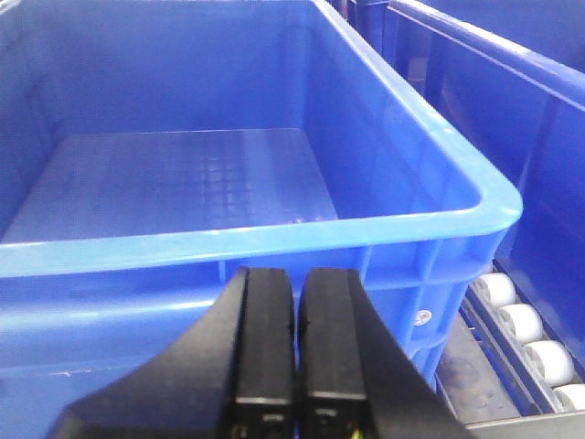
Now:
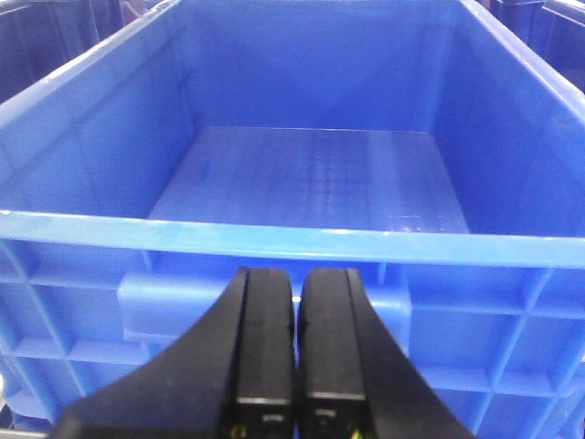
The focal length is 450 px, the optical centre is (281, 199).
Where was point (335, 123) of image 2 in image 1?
[208, 125]
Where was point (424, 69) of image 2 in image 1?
[287, 67]
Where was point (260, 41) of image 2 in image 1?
[119, 43]
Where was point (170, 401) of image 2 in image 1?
on the gripper
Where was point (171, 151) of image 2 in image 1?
[25, 165]
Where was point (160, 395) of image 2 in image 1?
on the gripper
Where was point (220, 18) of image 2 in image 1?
[71, 20]
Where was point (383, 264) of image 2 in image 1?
[227, 264]
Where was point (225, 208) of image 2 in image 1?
[93, 222]
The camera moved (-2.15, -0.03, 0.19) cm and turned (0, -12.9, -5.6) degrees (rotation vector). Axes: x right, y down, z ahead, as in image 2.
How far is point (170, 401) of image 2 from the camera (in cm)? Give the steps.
Match in image 1: it moves with the camera, so can't triangulate
Estimated depth ≈ 6.2 cm
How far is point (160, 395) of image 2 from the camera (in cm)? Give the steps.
Match in image 1: it moves with the camera, so can't triangulate
Estimated depth ≈ 6.4 cm
